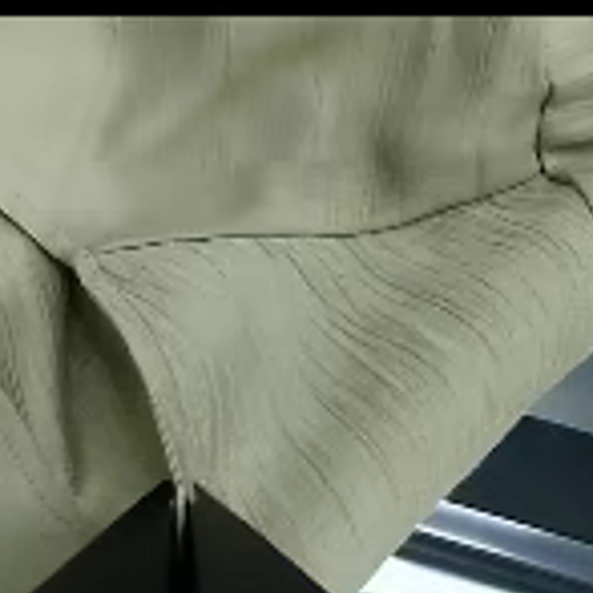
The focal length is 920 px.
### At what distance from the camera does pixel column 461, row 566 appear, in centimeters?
31.7cm

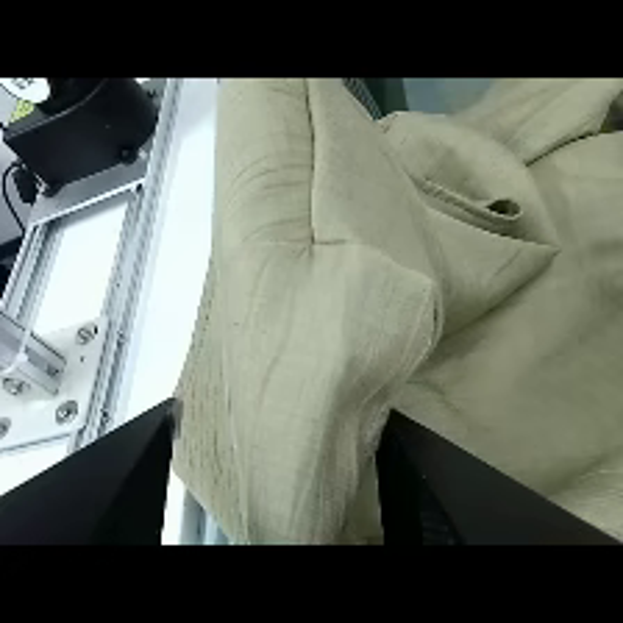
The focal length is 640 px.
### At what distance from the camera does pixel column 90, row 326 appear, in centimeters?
53.8cm

